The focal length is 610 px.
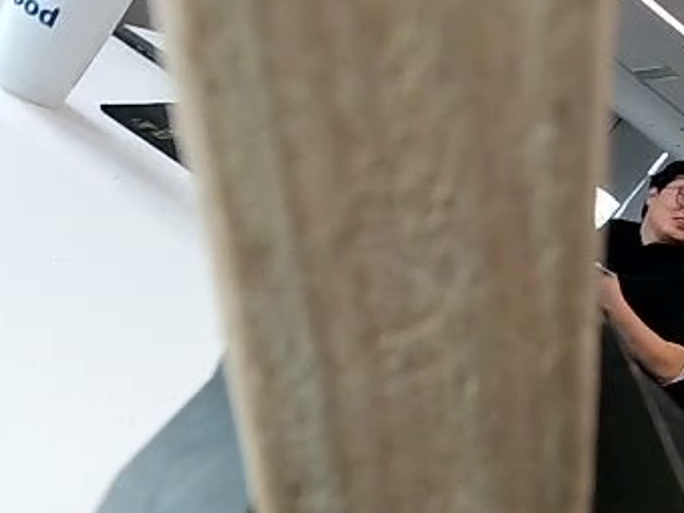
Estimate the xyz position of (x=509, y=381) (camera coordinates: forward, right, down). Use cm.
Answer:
(5.0, 1.4, 1.1)

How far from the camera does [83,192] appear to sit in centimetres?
48.3

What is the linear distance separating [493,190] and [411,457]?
0.024m

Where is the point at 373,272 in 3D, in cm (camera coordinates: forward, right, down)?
(4.8, 0.3, 0.1)

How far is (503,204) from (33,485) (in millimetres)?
253

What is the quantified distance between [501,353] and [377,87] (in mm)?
24

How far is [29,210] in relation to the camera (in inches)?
16.39

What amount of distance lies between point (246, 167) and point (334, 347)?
0.016 meters

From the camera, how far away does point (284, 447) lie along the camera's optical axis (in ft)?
0.174

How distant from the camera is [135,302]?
392mm

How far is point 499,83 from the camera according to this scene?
0.044m

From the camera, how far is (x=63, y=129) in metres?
0.560

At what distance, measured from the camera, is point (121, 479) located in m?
0.067

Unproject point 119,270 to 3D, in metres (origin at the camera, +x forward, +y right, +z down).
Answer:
(0.417, -0.142, 0.009)

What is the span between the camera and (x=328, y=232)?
1.86 inches

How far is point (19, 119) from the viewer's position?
52.4cm

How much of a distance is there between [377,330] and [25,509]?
9.21 inches
